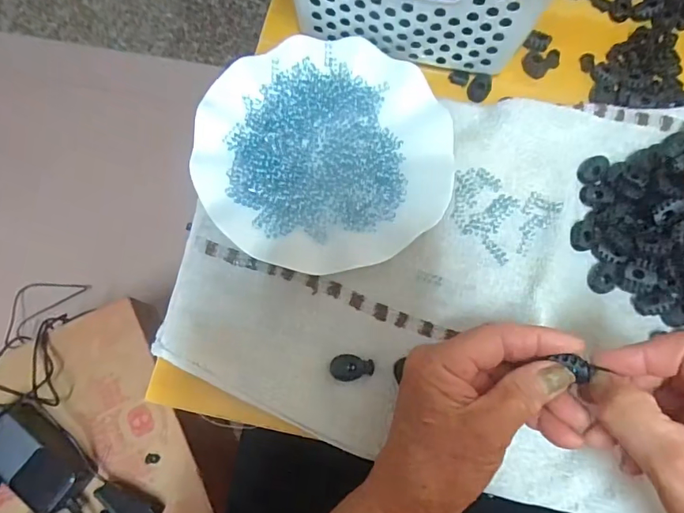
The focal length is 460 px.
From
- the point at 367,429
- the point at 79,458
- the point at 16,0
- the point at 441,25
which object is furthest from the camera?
the point at 16,0

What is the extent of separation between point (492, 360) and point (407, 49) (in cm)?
24.6

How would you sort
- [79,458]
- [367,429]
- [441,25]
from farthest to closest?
[79,458] > [441,25] > [367,429]

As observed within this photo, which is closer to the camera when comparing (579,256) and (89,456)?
(579,256)

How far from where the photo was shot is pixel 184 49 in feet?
3.227

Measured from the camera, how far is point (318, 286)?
0.322 meters

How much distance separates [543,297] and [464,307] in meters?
0.055

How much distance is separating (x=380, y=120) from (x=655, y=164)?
0.666 ft

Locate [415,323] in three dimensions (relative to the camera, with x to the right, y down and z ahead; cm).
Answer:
(5.1, 4.6, 31.7)

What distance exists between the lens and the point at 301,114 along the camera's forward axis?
1.130ft

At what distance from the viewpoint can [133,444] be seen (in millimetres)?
547

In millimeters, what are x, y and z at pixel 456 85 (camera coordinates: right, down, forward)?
(95, -141, 378)

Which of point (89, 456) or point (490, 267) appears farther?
point (89, 456)

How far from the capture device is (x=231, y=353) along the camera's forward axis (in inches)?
12.02

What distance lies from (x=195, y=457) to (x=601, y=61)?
22.82 inches

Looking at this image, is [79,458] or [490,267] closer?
[490,267]

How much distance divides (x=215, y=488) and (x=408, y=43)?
0.513 meters

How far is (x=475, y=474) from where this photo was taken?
22.5cm

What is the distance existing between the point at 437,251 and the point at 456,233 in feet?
0.064

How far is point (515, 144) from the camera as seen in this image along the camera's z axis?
1.133ft

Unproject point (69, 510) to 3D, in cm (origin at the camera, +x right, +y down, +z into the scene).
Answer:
(-30.5, 28.4, 51.0)

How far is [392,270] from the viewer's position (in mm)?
327

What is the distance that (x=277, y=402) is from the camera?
0.298m
